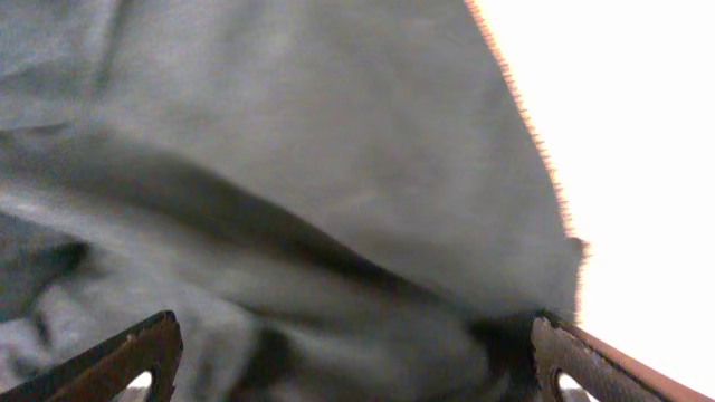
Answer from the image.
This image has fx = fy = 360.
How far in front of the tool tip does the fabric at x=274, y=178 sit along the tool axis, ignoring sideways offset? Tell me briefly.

Approx. 5.1 centimeters.

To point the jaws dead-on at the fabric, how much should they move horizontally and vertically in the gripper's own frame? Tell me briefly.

Shift 3.0 centimeters left and 2.2 centimeters up.

